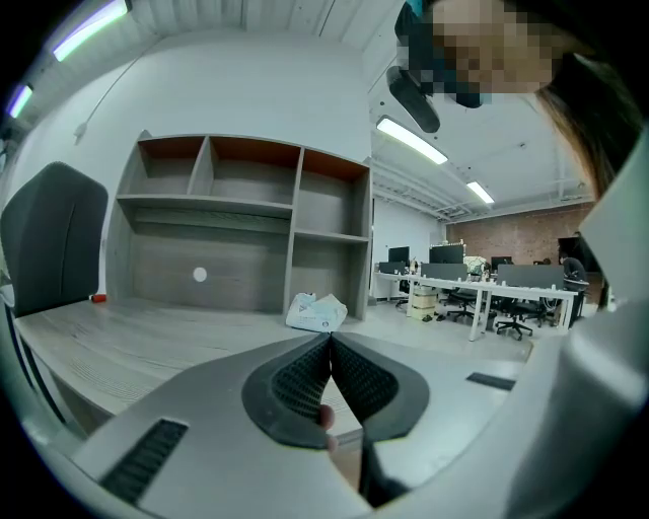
Operator: Say whether point (210,199) sits closer to the lens than point (303,142) does.
Robot: Yes.
Operator: If you measured from the camera, would point (399,318) or point (287,135) be closer? Use a full sentence.
Robot: Of point (399,318) and point (287,135), the camera is closer to point (287,135).
Operator: Tell me the distance between the camera and point (333,307). Report lengths in centimetres. Use a full sentence.
Robot: In this image, the depth of point (333,307) is roughly 42 cm.
Operator: how far apart point (399,318) and point (333,307)
Report lengths in centimetres. Tell me briefly.
Robot: Straight-line distance, point (399,318) to point (333,307): 264 cm.
Operator: Determine whether point (430,235) is located at a distance greater than 200 cm from the camera.
Robot: Yes.
Operator: the depth at point (401,226) (centimetres)? Use a full sentence.
Robot: Point (401,226) sits 401 cm from the camera.
